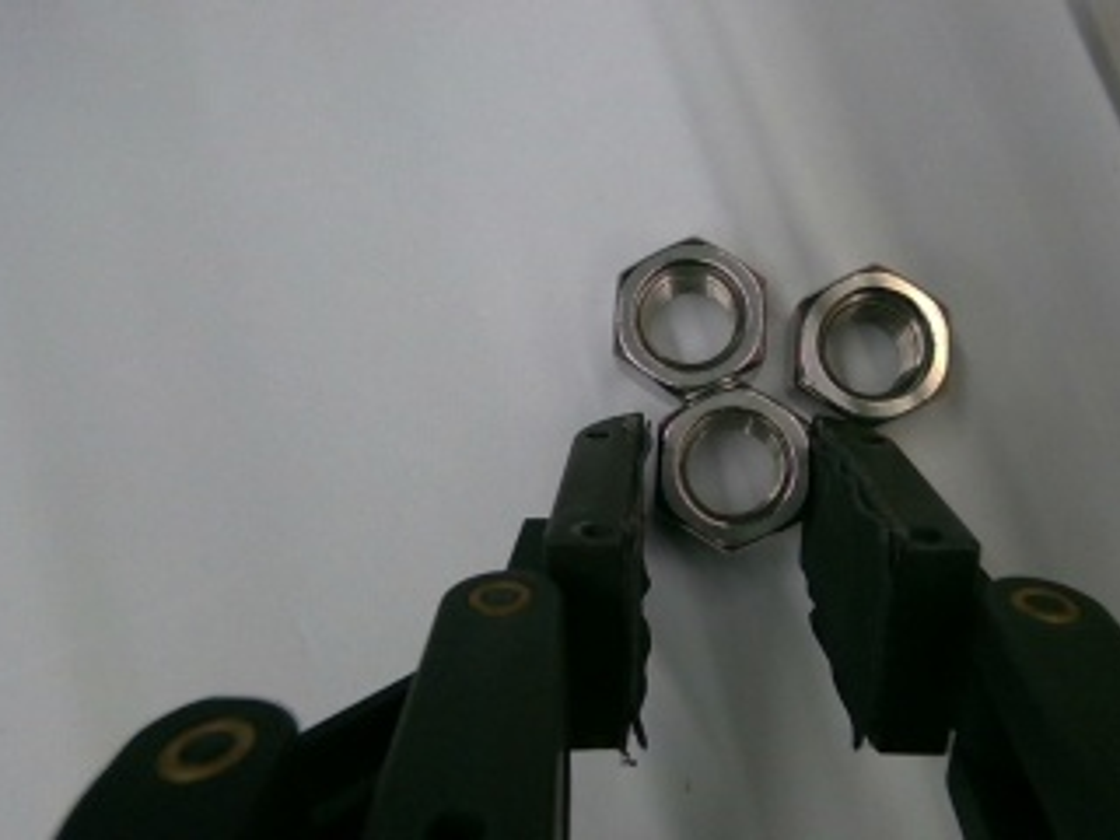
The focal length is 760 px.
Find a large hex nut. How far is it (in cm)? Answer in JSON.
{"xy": [691, 271], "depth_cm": 11.4}
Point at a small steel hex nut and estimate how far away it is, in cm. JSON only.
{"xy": [736, 411], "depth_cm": 9.2}
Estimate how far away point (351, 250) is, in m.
0.123
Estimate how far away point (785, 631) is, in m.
0.112
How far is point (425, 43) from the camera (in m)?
0.127
